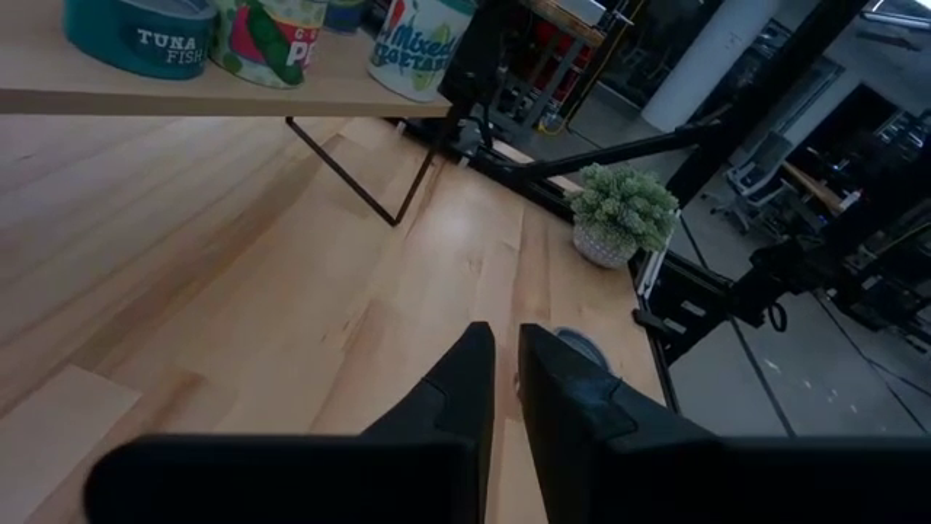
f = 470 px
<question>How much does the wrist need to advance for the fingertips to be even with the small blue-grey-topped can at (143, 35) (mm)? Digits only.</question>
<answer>155</answer>
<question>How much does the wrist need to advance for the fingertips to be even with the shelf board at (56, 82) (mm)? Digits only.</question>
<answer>121</answer>
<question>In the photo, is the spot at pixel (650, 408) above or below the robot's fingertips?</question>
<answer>below</answer>
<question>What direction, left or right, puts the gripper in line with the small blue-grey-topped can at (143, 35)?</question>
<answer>left</answer>
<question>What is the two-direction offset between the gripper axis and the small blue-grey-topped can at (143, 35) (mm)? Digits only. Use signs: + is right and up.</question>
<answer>-170, 83</answer>
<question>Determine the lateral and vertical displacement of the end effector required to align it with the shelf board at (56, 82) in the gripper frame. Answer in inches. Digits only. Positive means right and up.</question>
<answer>-7.5, 2.4</answer>
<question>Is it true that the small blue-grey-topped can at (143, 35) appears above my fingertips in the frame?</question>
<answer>yes</answer>
